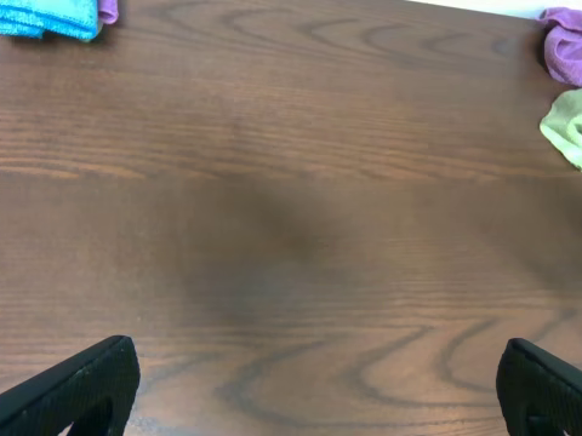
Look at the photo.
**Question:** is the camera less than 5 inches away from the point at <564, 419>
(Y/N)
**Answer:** Y

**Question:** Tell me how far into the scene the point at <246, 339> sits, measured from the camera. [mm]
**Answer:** About 365 millimetres

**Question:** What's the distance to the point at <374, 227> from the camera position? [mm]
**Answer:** About 442 millimetres

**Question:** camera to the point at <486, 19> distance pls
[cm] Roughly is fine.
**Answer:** About 67 centimetres

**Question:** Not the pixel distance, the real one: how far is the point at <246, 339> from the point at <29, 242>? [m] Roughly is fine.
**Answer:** About 0.21 metres

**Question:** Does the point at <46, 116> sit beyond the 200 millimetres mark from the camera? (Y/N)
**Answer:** Y

